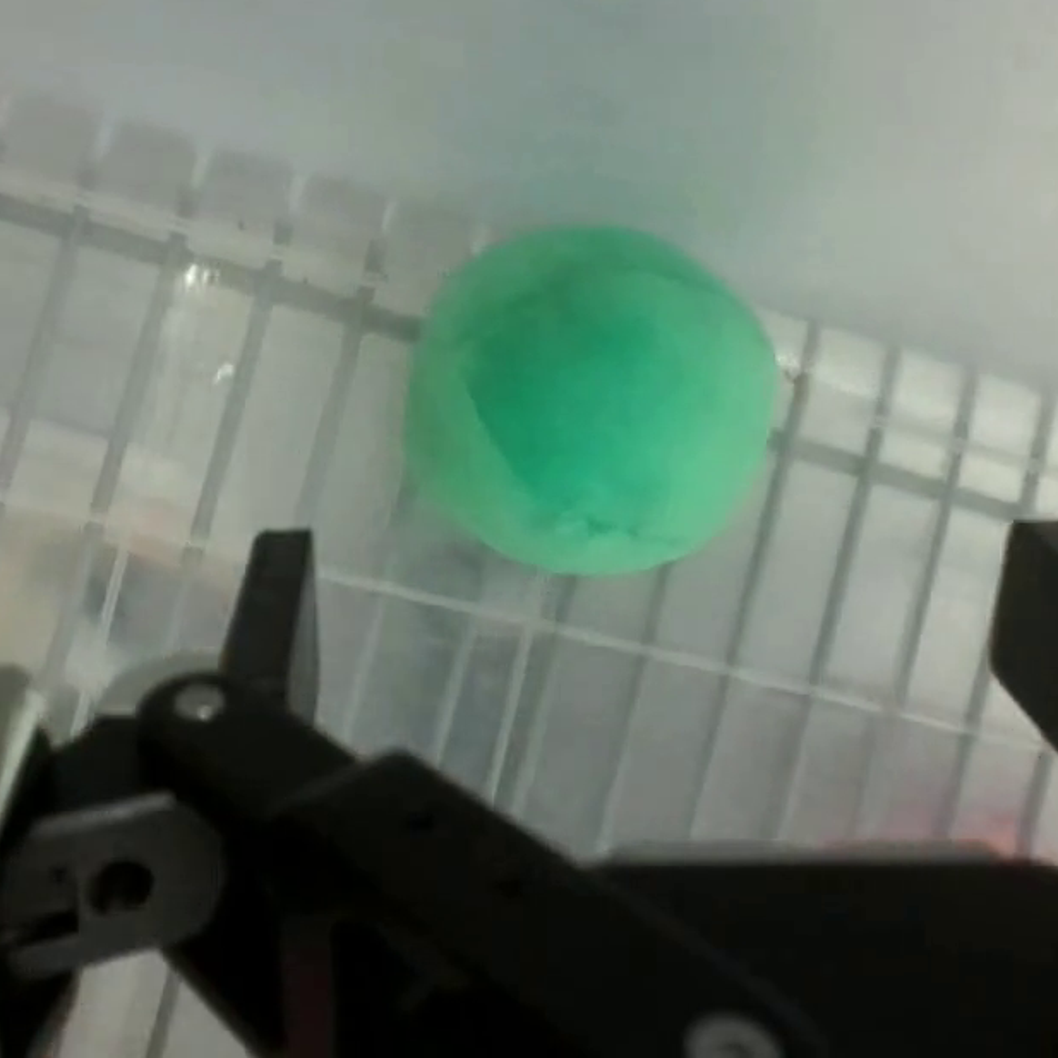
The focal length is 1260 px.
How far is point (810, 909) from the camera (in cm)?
9.1
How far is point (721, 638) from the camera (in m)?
0.275
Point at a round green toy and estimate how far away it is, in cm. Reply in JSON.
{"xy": [592, 403], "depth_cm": 20.0}
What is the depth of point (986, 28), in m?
0.157
